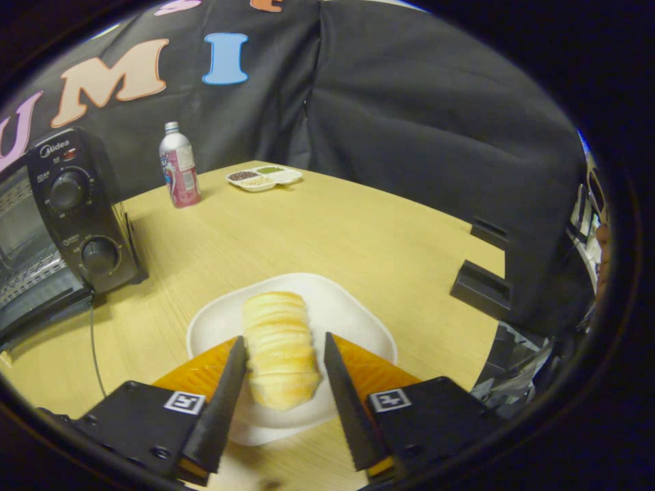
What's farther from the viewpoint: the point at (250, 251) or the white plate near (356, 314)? The point at (250, 251).
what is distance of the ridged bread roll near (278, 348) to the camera Roughly 4.8 inches.
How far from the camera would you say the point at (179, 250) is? Roughly 9.6 inches.
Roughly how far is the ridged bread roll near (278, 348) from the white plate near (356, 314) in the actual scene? Roughly 2.8 inches.
